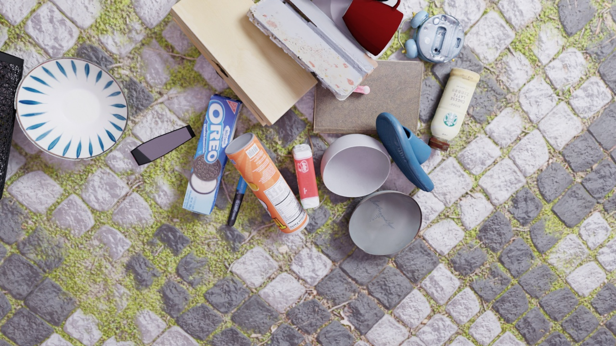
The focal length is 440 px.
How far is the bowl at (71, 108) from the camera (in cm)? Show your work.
Edges: (15, 108), (128, 108)
Real span ≈ 20.1 cm
Span in the image = 128 − 15 = 113 px
Distance = focal length × real span ÷ span in the image = 440 × 20.1 ÷ 113 = 78.3 cm
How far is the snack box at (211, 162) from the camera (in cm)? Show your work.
Edges: (226, 96), (195, 212)
Real span ≈ 23.0 cm
Span in the image = √((226 − 195)² + (212 − 96)²) = 120 px
Distance = focal length × real span ÷ span in the image = 440 × 23.0 ÷ 120 = 84.3 cm
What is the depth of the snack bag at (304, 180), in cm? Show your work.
Edges: (301, 144), (311, 208)
Real span ≈ 12.8 cm
Span in the image = √((311 − 301)² + (208 − 144)²) = 65 px
Distance = focal length × real span ÷ span in the image = 440 × 12.8 ÷ 65 = 86.6 cm
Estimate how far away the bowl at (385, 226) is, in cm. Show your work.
Edges: (348, 222), (421, 222)
Real span ≈ 15.0 cm
Span in the image = 421 − 348 = 73 px
Distance = focal length × real span ÷ span in the image = 440 × 15.0 ÷ 73 = 90.4 cm
